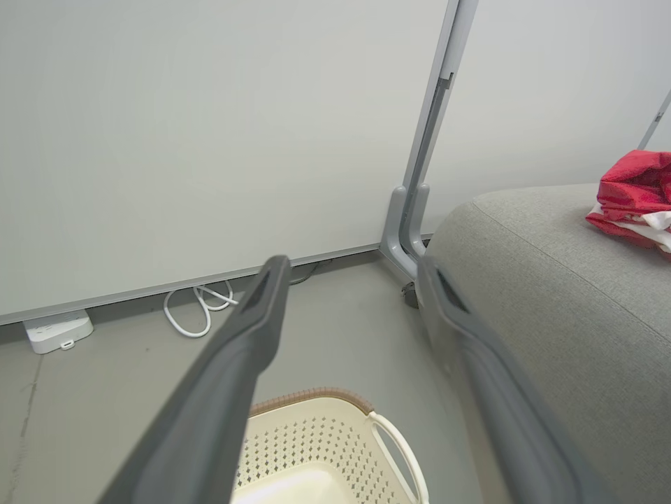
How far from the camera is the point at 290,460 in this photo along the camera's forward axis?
478 mm

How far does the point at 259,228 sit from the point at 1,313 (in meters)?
0.435

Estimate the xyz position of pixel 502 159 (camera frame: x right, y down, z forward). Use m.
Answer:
(0.474, -0.262, 0.924)

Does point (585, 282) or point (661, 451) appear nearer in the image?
point (661, 451)

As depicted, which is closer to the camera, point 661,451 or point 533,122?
point 661,451

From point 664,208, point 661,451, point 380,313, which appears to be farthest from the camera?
point 380,313

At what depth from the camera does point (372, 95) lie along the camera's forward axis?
645 millimetres

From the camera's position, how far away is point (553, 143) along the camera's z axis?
0.980 metres

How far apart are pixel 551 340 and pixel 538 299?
5.3cm

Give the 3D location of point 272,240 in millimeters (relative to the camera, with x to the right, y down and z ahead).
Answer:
(-133, -25, 735)

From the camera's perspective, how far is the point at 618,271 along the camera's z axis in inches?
15.33

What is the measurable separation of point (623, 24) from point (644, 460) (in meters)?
1.071

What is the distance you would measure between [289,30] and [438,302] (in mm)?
575

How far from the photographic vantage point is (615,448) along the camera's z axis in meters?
0.352

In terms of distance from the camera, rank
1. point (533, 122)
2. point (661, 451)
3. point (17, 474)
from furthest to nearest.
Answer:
point (533, 122) → point (17, 474) → point (661, 451)

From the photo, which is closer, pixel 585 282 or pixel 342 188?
pixel 585 282

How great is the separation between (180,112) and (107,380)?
454mm

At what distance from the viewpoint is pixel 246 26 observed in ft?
1.623

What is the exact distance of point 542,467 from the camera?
48mm

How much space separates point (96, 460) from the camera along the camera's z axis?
0.490 meters

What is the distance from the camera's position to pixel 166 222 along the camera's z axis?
0.612 m

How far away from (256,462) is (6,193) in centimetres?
50.2

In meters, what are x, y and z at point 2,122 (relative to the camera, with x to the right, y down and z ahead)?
(-0.424, -0.164, 0.440)
